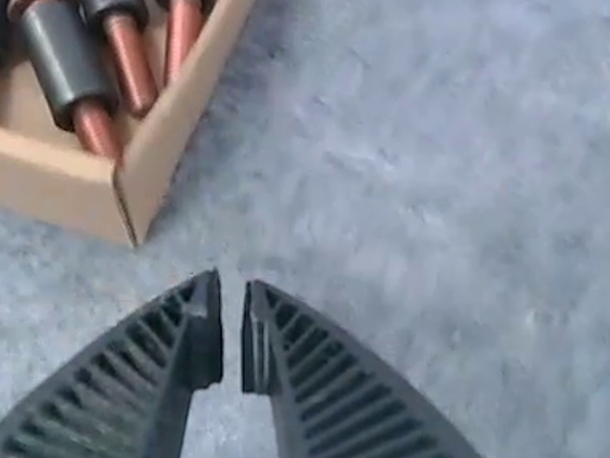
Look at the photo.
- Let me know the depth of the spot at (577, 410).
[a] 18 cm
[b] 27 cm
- a
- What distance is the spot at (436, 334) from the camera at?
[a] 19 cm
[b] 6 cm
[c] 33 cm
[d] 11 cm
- a
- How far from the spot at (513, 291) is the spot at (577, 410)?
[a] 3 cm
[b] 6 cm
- a
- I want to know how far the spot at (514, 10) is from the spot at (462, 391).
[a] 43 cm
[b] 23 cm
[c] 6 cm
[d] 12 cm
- d
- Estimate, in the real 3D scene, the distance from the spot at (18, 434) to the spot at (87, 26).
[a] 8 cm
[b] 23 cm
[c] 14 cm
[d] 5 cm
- c
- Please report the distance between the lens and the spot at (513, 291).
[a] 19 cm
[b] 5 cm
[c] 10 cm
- a
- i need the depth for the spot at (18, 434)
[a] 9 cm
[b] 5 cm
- a
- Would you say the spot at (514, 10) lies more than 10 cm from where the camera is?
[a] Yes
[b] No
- a
